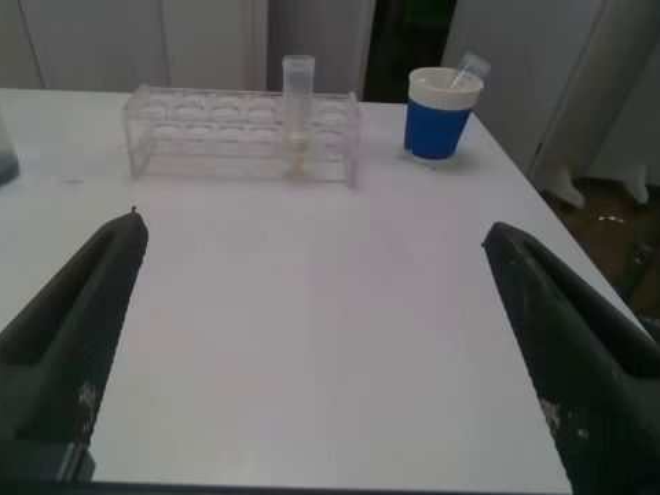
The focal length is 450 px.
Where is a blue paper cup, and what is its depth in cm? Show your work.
Pixel: (439, 107)
Edges: (439, 158), (447, 68)
Apparent size = sqrt((447 - 439)^2 + (158 - 68)^2) = 90 px
True size: about 10.2 cm
Depth = focal length * true size / apparent size = 450 * 10.2 / 90 = 51.0 cm
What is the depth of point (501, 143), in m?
1.58
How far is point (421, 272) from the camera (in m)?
0.37
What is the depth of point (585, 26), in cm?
130.9
